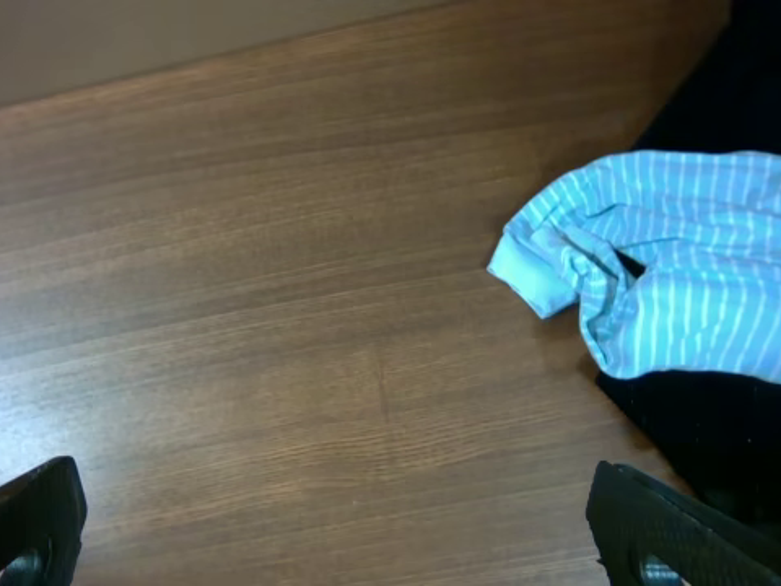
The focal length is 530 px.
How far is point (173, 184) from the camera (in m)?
0.45
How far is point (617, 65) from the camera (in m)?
0.46
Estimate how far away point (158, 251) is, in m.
0.44
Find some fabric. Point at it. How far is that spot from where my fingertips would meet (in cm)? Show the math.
Where the fingertips would meet: pixel (346, 485), depth ≈ 9.5 cm
Fabric: pixel (746, 227), depth ≈ 33.5 cm
Ahead = object depth - fingertip depth = 33.5 - 9.5 = 24.0 cm
Right of the fingertips ≈ 25.6 cm
Down from the fingertips ≈ -7.6 cm
Total distance = √(ahead² + right² + down²) = √(24.0² + 25.6² + (-7.6)²) = 35.9 cm
